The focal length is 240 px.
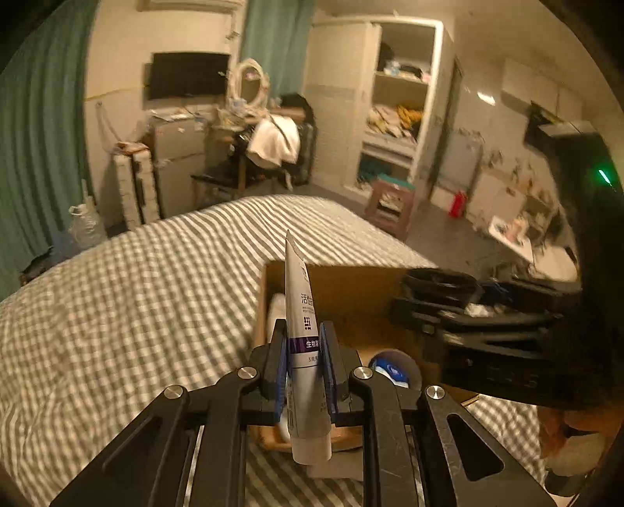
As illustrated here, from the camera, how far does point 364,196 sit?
7.576 ft

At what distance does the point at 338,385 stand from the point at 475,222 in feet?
10.754

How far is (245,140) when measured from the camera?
3.551 feet

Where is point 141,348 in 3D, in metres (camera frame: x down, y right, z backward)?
(0.100, -0.198, -0.235)

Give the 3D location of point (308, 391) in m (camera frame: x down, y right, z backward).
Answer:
(0.054, 0.003, -0.094)

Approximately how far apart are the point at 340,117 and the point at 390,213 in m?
1.144

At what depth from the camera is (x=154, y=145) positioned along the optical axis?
127.2 cm

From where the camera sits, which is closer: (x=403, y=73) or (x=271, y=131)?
(x=271, y=131)

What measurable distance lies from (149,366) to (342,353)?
252mm

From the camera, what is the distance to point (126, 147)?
1183mm

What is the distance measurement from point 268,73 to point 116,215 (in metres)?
1.952

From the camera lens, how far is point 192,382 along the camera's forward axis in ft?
0.747

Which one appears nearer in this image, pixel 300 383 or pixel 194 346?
pixel 300 383

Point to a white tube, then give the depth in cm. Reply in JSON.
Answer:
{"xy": [304, 332], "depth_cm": 10.3}

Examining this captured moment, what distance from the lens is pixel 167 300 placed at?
0.293 metres

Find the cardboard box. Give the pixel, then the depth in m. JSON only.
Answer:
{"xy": [351, 281], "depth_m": 0.280}

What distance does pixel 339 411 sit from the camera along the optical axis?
66 mm

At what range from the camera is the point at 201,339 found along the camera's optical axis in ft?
0.891

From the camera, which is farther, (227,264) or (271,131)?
(271,131)
